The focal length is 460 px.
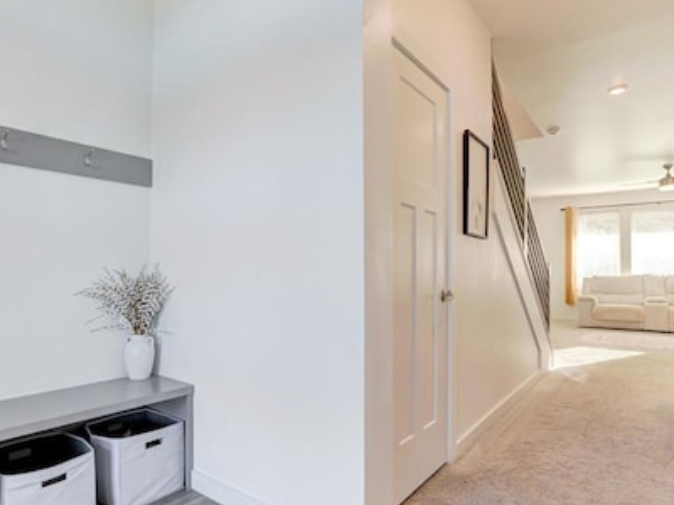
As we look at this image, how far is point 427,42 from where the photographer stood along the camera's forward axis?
7.55 feet

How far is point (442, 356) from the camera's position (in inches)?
93.5

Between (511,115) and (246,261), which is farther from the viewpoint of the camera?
(511,115)

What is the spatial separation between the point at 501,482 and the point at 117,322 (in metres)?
2.02

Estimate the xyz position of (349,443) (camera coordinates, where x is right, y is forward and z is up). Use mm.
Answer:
(38, 1544, -660)

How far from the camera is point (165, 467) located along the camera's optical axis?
194cm

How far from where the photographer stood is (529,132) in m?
5.42

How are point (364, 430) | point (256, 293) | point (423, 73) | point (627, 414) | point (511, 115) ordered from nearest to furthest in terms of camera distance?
point (364, 430) < point (256, 293) < point (423, 73) < point (627, 414) < point (511, 115)

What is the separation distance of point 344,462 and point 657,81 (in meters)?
4.34

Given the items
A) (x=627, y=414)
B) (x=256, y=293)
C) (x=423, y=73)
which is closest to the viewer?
(x=256, y=293)

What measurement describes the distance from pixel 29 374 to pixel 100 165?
3.31 ft

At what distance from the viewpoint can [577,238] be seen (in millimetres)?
9580

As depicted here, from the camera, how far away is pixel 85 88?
2.15m

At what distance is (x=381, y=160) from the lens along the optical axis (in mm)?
1665

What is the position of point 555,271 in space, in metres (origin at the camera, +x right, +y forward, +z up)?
(4.52, 10.00, -0.44)

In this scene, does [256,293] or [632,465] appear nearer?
[256,293]

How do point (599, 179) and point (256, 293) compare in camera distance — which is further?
point (599, 179)

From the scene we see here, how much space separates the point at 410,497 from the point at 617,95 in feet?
13.6

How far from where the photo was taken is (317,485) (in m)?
1.62

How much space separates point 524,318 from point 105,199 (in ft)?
11.4

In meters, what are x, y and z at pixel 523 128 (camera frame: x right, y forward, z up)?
(2.01, 5.31, 1.34)

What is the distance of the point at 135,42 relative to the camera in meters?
2.37

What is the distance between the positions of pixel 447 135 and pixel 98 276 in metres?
1.90
